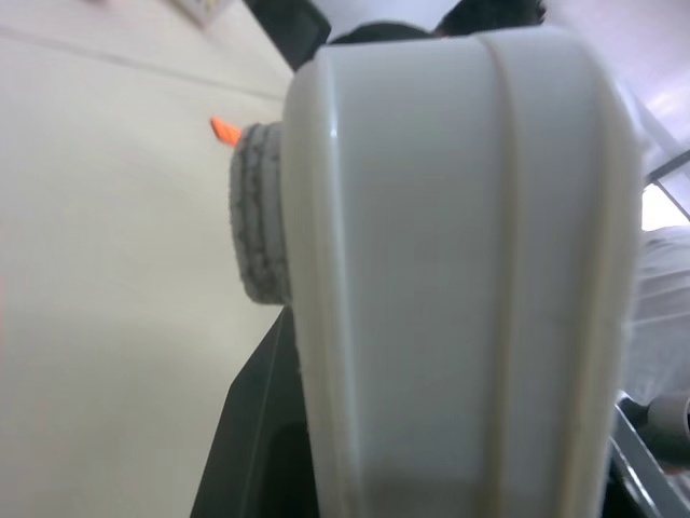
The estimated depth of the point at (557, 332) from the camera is forty-nine millimetres.
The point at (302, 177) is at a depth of forty-eight millimetres.
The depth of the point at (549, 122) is forty-four millimetres.
